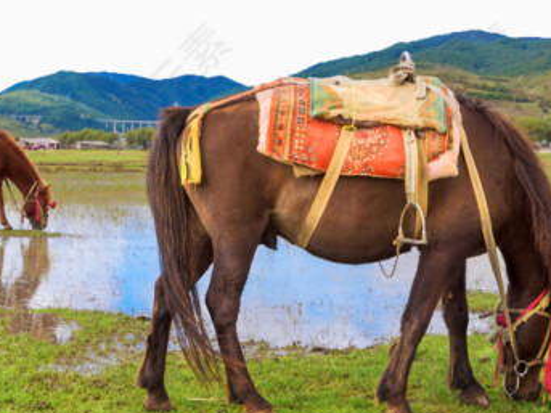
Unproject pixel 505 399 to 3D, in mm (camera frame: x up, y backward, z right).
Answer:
(-1548, -5289, 1849)

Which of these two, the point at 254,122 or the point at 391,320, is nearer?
the point at 254,122

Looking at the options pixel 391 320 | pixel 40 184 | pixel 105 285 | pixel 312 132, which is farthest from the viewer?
pixel 40 184

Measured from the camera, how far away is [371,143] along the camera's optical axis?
474 cm

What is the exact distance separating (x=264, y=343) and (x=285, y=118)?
116 inches

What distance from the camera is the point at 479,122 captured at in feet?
16.8

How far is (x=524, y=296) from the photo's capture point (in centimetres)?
519

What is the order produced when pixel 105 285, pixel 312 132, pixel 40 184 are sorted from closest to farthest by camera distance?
pixel 312 132
pixel 105 285
pixel 40 184

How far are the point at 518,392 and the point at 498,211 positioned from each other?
1.48 meters

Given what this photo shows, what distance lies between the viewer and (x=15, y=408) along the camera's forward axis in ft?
15.3

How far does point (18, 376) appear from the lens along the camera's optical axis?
5390mm

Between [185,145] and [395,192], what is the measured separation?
1630 mm

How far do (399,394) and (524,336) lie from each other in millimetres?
1202

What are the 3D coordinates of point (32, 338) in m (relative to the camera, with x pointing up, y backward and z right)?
(-1.34, -6.62, -2.48)

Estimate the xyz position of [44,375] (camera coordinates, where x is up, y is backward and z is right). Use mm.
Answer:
(-1420, -5472, -1955)

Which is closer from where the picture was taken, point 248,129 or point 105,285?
point 248,129

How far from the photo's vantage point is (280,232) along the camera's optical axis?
504 cm

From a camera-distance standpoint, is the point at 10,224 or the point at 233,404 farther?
the point at 10,224

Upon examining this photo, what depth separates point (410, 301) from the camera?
4.85 m

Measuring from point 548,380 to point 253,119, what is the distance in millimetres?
3008

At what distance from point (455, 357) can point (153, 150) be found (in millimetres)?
2939

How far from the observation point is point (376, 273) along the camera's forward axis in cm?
1097

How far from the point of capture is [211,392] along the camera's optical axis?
5.22 metres
